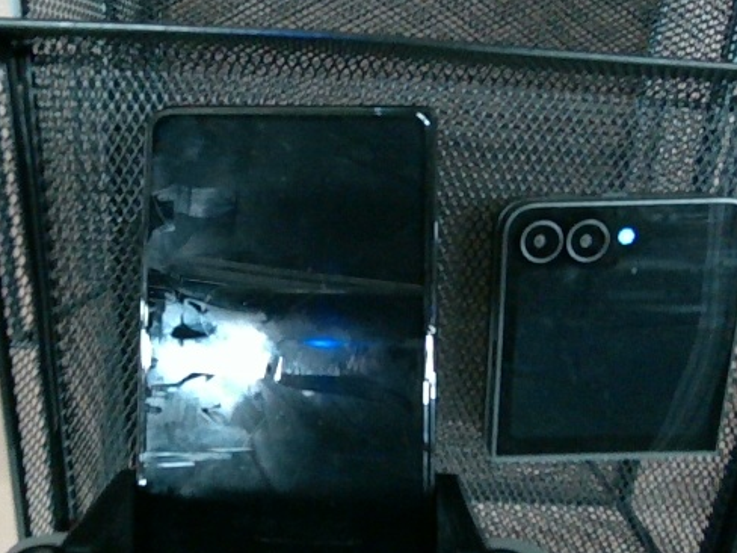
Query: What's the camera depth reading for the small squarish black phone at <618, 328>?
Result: Roughly 0.178 m from the viewpoint.
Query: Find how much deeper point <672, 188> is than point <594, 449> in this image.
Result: 0.074 m.
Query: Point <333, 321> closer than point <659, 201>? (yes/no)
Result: yes
